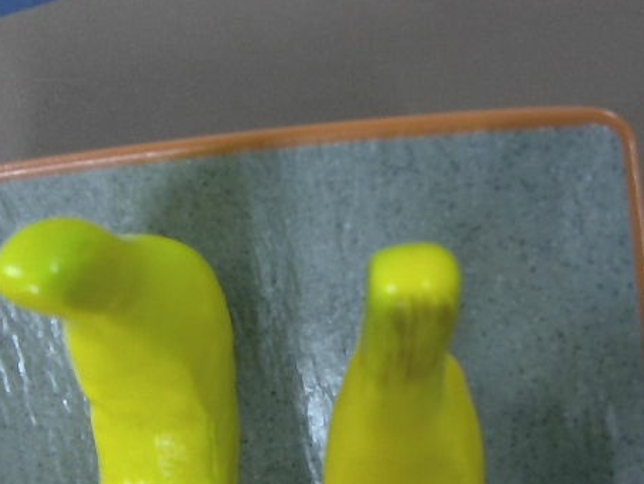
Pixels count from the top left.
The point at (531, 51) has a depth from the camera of 19.7 centimeters.
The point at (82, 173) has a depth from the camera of 15.6 centimeters.
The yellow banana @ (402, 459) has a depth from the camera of 11.4 centimeters.
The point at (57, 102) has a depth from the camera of 22.0 centimeters.
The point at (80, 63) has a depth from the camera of 21.8 centimeters.
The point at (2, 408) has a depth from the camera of 17.8 centimeters.
